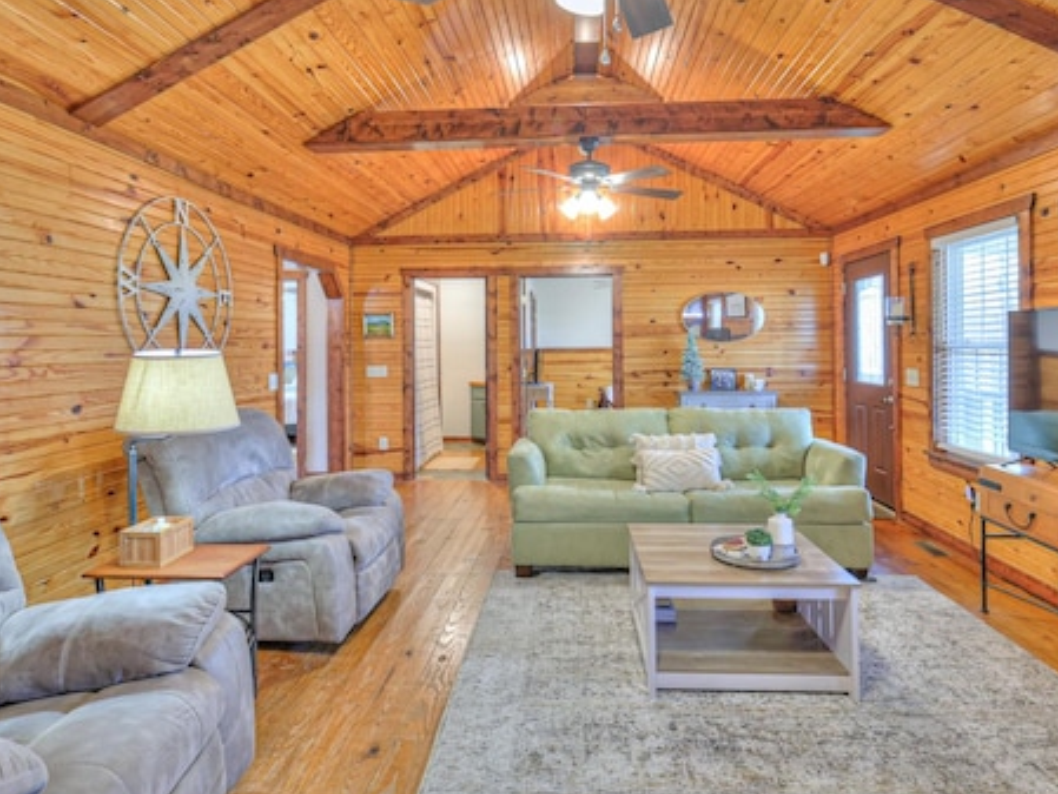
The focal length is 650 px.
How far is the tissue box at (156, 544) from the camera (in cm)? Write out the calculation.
Opposite edges: (118, 543), (193, 540)
Physical span ≈ 28.4 cm
Span in pixels = √((193 − 118)² + (543 − 540)²) = 75 px
Distance from the camera = focal length × physical span / span in pixels = 650 × 28.4 / 75 = 246.1 cm
